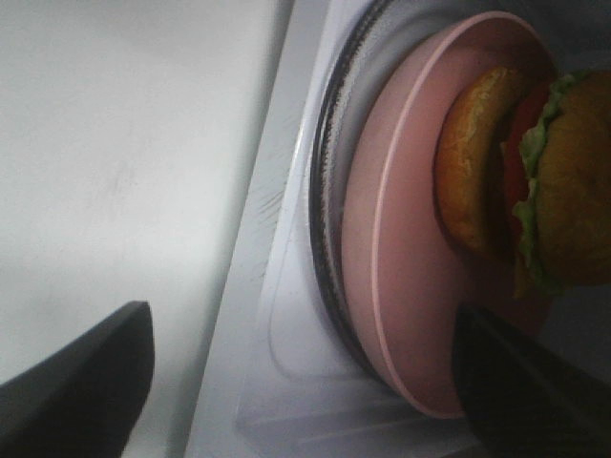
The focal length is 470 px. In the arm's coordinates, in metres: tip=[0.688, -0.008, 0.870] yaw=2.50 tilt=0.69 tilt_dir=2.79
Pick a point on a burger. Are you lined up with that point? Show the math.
Burger: at (563, 181)
Spot straight below the gripper: (138, 243)
Gap right in the image ≈ 0.161 m
Gap up in the image ≈ 0.027 m
Image right, in the arm's axes = (cos(yaw), sin(yaw)) = (cos(2.50), sin(2.50)) = (-0.801, 0.598)
Image up, in the arm's axes = (-sin(yaw), cos(yaw)) = (-0.598, -0.801)
Move = gap right × image right + gap up × image up = 0.161 × (-0.801, 0.598) + 0.027 × (-0.598, -0.801) = (-0.145, 0.075) m
Goal = tip + move = (0.688, -0.008) + (-0.145, 0.075) = (0.543, 0.067) m
Distance to move = √((-0.145)² + 0.075²) = 0.163 m
Lined up (within 0.02 m)? 0.163 ≥ 0.02, so no
